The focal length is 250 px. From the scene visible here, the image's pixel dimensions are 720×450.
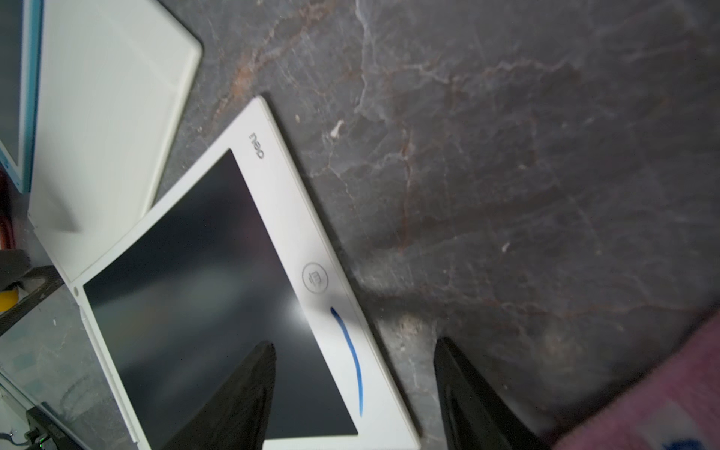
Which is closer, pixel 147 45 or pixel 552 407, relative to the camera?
pixel 552 407

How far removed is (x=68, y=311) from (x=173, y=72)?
279 millimetres

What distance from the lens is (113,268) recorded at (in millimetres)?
189

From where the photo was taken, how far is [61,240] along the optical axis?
22.8 cm

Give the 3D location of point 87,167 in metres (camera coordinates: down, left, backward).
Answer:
(-0.036, 0.194, -0.183)

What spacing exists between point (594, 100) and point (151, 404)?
1.018 ft

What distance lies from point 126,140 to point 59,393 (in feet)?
1.207

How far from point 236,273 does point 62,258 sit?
0.230m

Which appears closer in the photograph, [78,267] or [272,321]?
[272,321]

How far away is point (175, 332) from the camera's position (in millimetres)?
168

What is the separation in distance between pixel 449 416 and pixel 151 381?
22.5cm

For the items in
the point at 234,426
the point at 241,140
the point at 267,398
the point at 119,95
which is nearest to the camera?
the point at 234,426

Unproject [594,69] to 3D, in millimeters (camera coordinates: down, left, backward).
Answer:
(-37, -63, -66)

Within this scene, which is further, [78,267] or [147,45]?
[78,267]

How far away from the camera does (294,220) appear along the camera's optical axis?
114 mm

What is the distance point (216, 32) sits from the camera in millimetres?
115

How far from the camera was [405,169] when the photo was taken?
9.1 cm

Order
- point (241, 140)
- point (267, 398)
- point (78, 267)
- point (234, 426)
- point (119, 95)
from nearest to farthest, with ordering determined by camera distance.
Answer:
point (234, 426), point (267, 398), point (241, 140), point (119, 95), point (78, 267)

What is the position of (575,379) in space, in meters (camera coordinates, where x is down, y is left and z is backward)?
(0.047, -0.070, -0.080)

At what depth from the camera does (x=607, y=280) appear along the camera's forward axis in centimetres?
7.3

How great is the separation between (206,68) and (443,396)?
16.4 centimetres

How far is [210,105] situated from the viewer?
12.4 centimetres

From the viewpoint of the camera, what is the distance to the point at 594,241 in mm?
72
